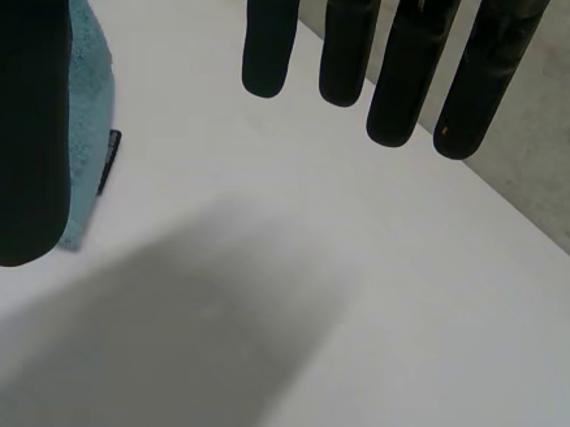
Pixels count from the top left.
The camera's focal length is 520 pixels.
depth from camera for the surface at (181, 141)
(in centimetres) about 34.3 centimetres
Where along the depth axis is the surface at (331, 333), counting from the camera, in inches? about 11.5 inches
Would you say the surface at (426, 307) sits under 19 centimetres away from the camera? no
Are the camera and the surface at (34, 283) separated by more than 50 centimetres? no
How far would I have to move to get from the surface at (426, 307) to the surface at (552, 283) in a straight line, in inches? about 9.5 inches
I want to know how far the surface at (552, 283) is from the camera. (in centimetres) about 52.0 centimetres
